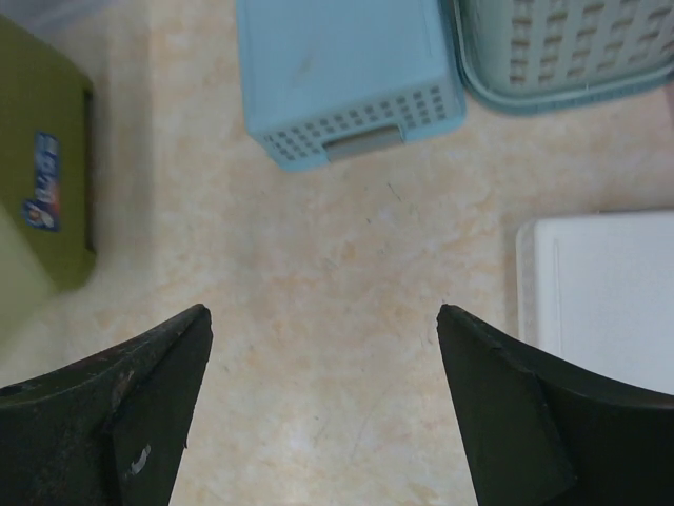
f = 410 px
estimated 3D distance, the surface at <519, 196> to the surface at <566, 56>: 11.7 cm
3D distance between the surface at <592, 399> and the surface at <41, 99>: 63.5 cm
camera range to the surface at <363, 448>: 40.2 cm
est. distance the surface at <320, 485> to the surface at <363, 448>: 6.2 cm
